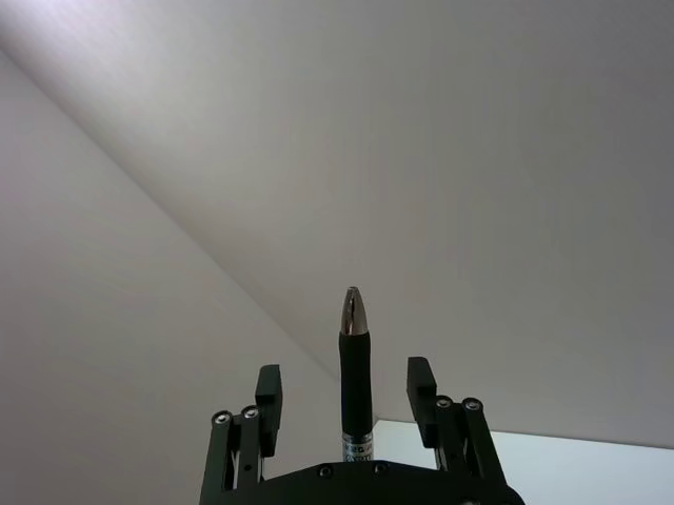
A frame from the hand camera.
1. How far off is the spot at pixel (x=234, y=112) from whoever took this picture? Tell me briefly.
Estimated at 48 cm.
2. does the spot at pixel (x=91, y=465) sit closer to the lens than the spot at pixel (x=433, y=437) does
Yes or no?
no
3. Estimate the real-world distance between the spot at pixel (x=91, y=465) and the spot at pixel (x=433, y=437). Tell me briefly.
About 80 cm.
4. I'd like the distance from the camera to the spot at pixel (x=219, y=207). Answer in a sentence.
I'd say 70 cm.
5. Guess how far the spot at pixel (x=297, y=239) is from the lens. Tell me briefly.
60 cm from the camera.
6. What is the distance between the camera and the spot at pixel (x=517, y=161)? Tell me briefly.
30 cm from the camera.
